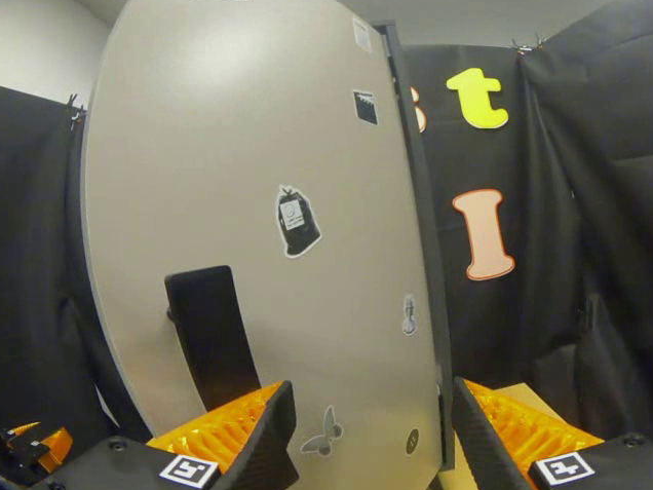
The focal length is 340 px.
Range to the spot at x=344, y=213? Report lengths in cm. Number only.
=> 27
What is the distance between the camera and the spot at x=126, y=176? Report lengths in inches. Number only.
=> 5
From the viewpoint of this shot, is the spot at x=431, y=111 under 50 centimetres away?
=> no
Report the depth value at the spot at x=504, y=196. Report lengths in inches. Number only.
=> 35
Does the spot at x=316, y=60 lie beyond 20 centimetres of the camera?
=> yes
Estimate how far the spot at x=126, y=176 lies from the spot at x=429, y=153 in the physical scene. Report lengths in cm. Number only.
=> 91
